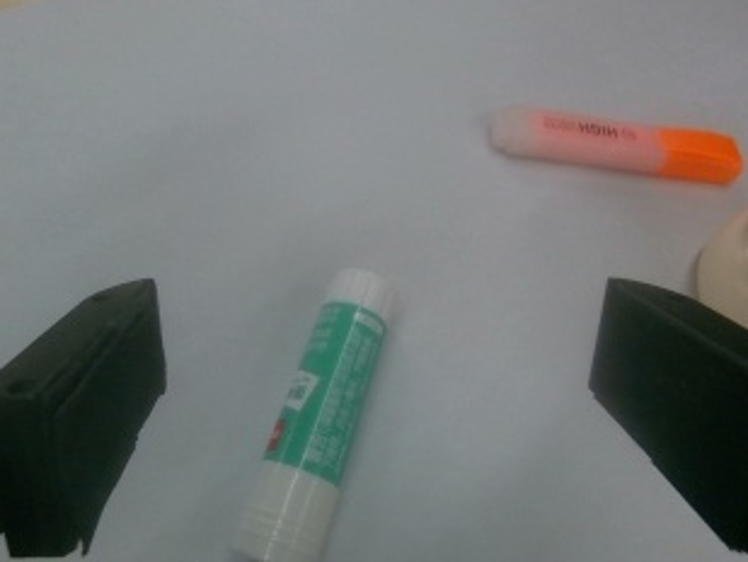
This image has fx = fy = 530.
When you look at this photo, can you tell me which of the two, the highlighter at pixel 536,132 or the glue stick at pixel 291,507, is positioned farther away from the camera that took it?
highlighter
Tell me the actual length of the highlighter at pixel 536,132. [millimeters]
121
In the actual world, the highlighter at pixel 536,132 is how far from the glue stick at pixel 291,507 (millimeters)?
195
